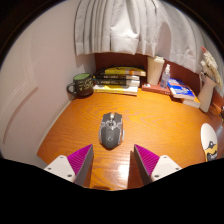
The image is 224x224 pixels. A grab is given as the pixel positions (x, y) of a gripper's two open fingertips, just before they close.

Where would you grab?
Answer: [[97, 127], [127, 132]]

